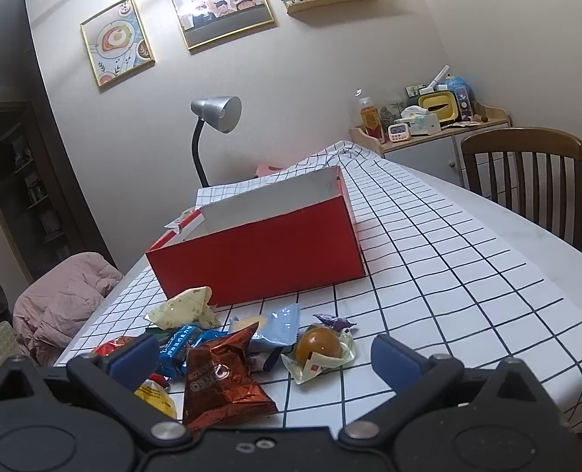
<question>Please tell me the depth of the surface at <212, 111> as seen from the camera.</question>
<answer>106.4 cm</answer>
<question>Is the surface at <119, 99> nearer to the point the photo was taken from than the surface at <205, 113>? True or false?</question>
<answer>False</answer>
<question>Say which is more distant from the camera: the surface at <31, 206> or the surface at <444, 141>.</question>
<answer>The surface at <31, 206></answer>
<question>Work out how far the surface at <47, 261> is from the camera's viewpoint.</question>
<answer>303.9 cm</answer>
